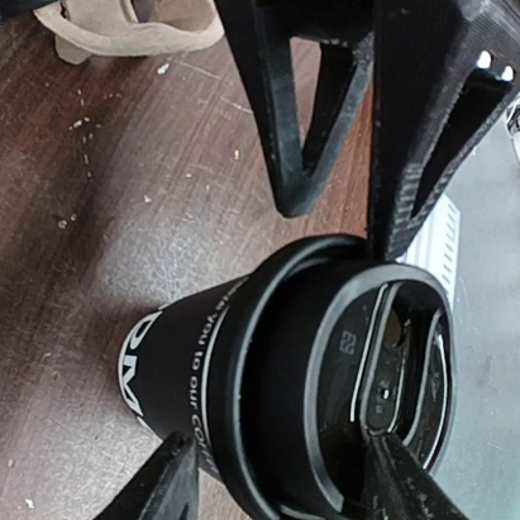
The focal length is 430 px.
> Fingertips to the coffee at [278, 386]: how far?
2.3 cm
